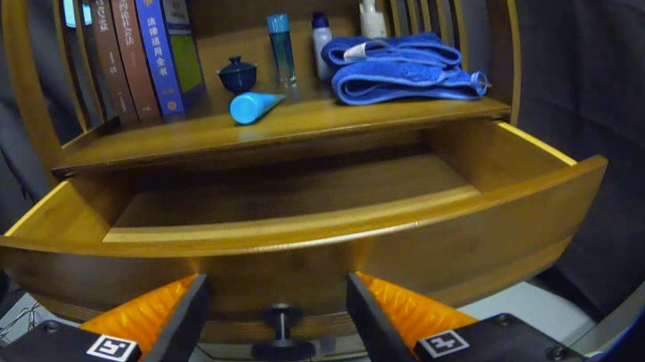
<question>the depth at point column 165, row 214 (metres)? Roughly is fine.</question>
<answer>Approx. 0.35 meters</answer>
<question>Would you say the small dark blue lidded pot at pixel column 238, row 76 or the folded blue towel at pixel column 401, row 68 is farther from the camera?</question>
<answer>The small dark blue lidded pot</answer>
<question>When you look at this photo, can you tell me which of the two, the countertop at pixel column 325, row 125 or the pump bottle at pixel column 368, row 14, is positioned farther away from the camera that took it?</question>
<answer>The pump bottle</answer>
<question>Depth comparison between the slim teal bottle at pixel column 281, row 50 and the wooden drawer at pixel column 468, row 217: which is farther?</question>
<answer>The slim teal bottle</answer>
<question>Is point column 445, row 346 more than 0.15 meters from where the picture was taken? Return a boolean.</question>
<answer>False</answer>
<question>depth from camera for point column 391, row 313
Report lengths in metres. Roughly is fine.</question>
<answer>Approx. 0.10 meters</answer>
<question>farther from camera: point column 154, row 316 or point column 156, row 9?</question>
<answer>Point column 156, row 9</answer>
